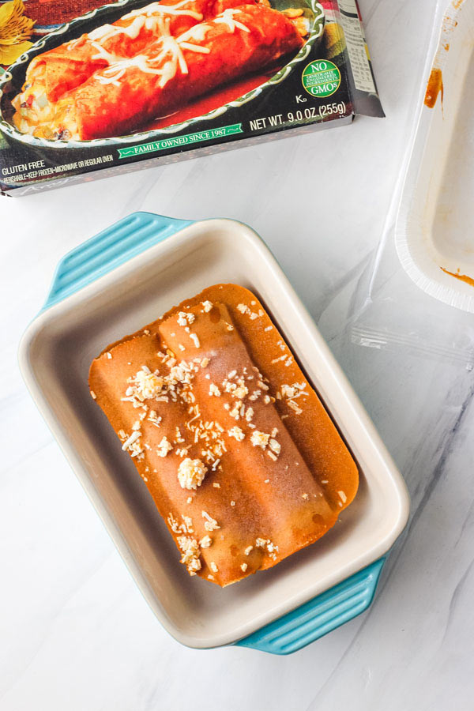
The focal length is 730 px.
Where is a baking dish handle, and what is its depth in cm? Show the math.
Position in the image: (110, 252)
Opposite edges: (42, 309), (189, 220)
Span in the image = sqrt((189 - 42)^2 + (309 - 220)^2) = 172 px
Actual span: about 9.5 cm
Depth = focal length * actual span / span in the image = 730 * 9.5 / 172 = 40.3 cm
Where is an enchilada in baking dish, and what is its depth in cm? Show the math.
Position in the image: (224, 434)
Opposite edges: (163, 317), (288, 554)
Span in the image = sqrt((288 - 163)^2 + (554 - 317)^2) = 268 px
Actual span: about 14.6 cm
Depth = focal length * actual span / span in the image = 730 * 14.6 / 268 = 39.8 cm
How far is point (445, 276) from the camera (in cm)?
40.6
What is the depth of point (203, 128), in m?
0.416
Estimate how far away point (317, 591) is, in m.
0.376
